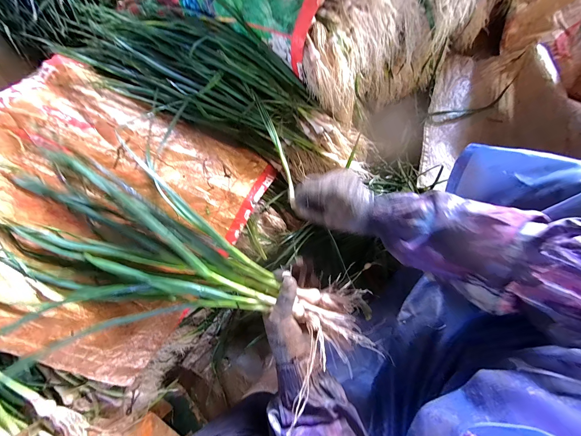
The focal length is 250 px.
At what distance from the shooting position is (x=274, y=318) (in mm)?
320

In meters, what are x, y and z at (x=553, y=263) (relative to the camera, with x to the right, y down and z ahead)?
(0.249, 0.043, 0.234)

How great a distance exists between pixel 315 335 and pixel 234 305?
4.74 inches

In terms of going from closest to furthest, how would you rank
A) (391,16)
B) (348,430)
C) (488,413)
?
(488,413) → (348,430) → (391,16)

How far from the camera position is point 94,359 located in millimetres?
366

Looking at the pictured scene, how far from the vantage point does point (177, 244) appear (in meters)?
0.37

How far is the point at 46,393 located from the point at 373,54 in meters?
0.80

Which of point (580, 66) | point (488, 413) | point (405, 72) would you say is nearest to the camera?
point (488, 413)

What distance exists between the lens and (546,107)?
617mm

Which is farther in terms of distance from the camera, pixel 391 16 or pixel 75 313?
pixel 391 16

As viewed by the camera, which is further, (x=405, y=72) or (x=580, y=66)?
(x=580, y=66)

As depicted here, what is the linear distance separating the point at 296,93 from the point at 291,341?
0.45 meters

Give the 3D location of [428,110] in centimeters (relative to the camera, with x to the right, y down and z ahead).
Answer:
(42.8, -33.5, 77.1)

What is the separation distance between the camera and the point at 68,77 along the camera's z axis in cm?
52.2

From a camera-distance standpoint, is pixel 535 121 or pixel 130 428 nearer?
pixel 130 428

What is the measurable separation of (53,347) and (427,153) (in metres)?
0.91

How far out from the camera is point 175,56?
50.9 cm

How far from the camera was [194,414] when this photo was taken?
0.66 meters

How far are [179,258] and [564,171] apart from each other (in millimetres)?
543

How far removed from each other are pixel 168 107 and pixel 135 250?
0.28 m

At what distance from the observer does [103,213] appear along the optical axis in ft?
1.39

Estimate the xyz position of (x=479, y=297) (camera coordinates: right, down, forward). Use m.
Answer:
(0.245, 0.103, 0.320)

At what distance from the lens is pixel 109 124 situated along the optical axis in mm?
479
